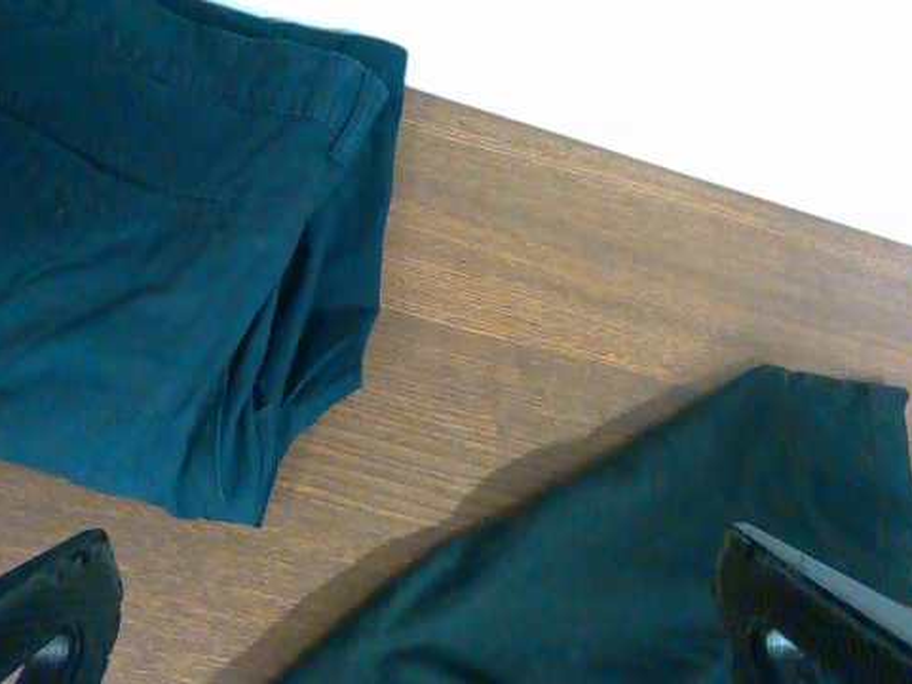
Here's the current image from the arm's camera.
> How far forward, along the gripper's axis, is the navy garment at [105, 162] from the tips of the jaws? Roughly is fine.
22 centimeters
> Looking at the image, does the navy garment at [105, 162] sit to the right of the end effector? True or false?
False
